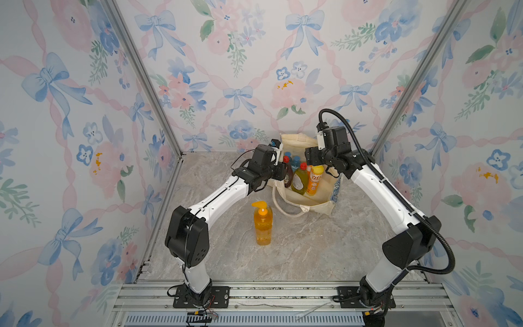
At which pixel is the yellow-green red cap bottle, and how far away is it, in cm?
(300, 181), 96.3 cm
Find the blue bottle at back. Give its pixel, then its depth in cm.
(295, 163), 100.7 cm
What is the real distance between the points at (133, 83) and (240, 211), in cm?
72.4
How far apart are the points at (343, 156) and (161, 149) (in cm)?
92.4
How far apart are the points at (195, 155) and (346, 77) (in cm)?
91.0
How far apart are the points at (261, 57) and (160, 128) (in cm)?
63.5
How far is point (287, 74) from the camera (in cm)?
92.1
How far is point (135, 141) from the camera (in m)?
0.862
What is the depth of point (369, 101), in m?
1.012
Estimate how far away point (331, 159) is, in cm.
62.6
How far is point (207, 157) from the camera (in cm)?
121.8
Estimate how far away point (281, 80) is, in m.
0.944
